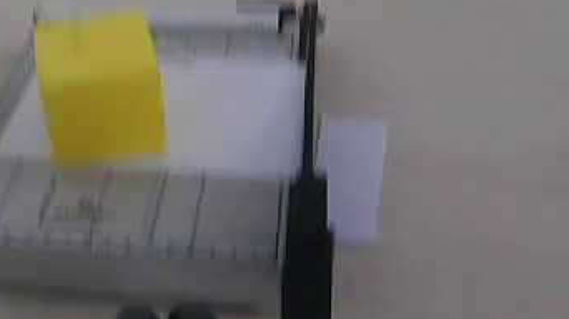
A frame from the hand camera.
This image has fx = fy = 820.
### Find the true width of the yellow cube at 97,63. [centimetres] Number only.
5.9

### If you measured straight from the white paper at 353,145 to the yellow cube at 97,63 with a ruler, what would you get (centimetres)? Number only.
17.0

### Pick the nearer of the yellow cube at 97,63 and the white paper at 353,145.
yellow cube

